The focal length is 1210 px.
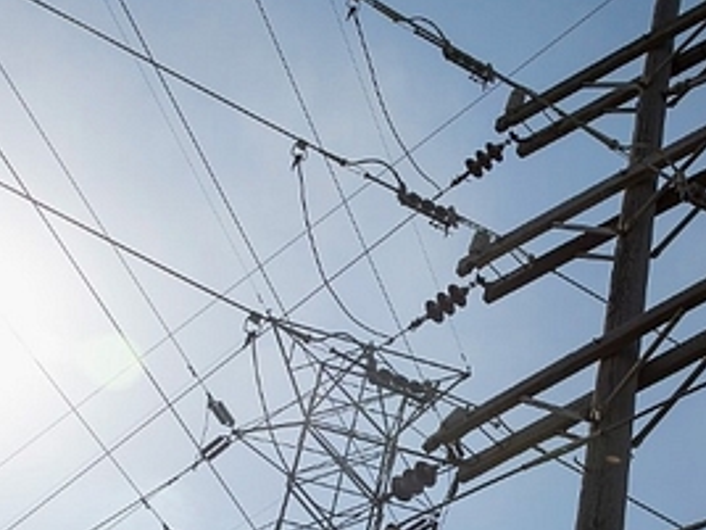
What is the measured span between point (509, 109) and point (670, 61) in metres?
1.56

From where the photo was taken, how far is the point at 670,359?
7.18m

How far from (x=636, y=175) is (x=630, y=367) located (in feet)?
5.01

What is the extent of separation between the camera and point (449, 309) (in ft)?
33.0

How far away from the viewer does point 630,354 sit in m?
7.36

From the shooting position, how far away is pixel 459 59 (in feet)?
31.9

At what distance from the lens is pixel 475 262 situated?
29.4 ft

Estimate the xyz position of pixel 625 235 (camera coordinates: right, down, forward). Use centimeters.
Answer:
(184, -20, 805)

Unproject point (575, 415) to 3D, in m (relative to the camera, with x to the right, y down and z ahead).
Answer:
(1.37, 0.93, 7.35)

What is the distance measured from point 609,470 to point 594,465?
12cm

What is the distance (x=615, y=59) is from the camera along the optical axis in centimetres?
948

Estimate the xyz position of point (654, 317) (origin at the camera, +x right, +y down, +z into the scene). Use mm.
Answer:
(1830, 315, 7202)

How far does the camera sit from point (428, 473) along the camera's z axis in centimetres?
918

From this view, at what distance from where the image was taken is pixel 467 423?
8122 mm

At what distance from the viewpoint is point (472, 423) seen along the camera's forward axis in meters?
8.09
